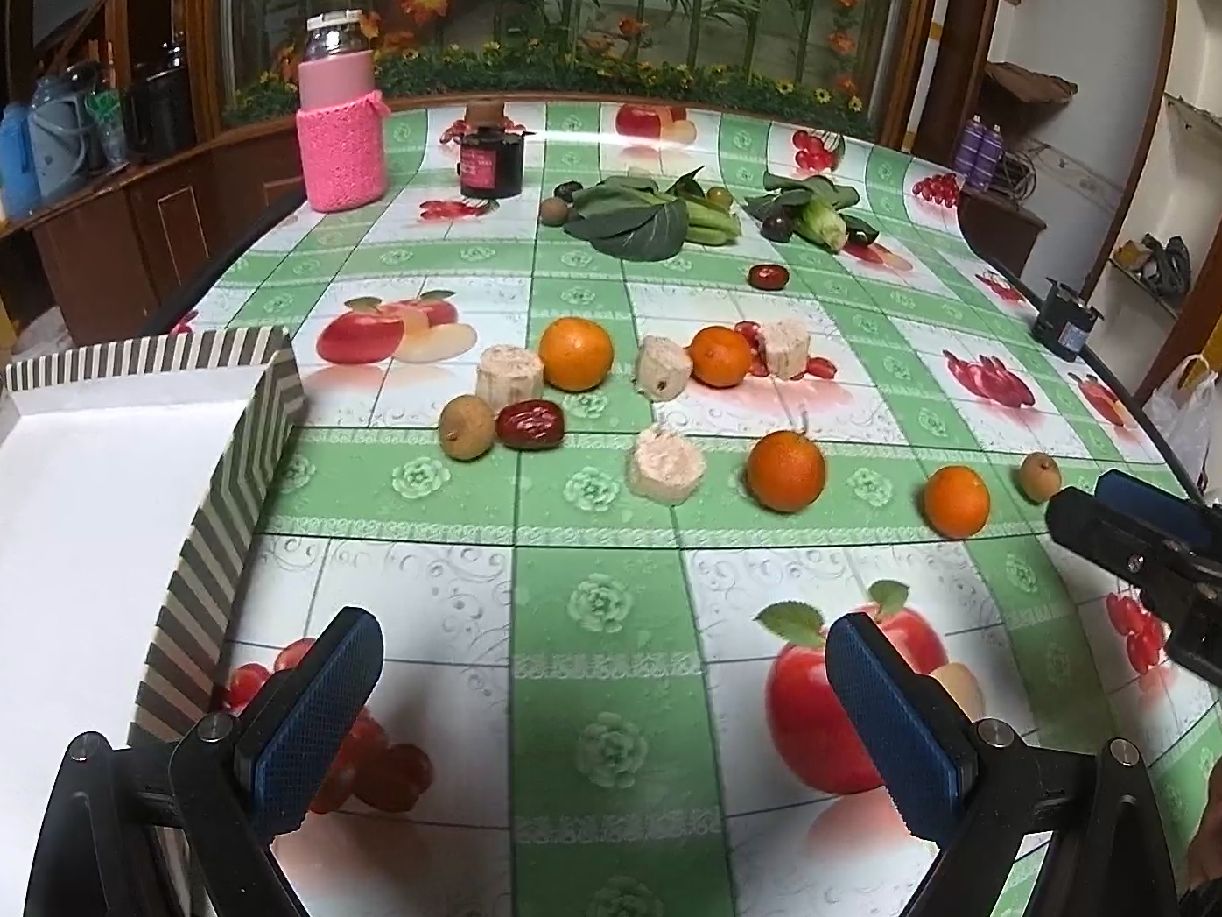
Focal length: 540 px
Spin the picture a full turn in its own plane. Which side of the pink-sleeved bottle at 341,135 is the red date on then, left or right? Right.
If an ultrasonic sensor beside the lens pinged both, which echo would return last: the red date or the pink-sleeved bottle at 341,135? The pink-sleeved bottle.
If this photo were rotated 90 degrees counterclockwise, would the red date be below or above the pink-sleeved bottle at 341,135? Above.
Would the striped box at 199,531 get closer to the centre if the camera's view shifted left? Yes.
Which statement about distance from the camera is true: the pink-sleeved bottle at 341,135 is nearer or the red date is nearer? The red date is nearer.
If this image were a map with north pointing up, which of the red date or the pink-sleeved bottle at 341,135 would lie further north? The pink-sleeved bottle.
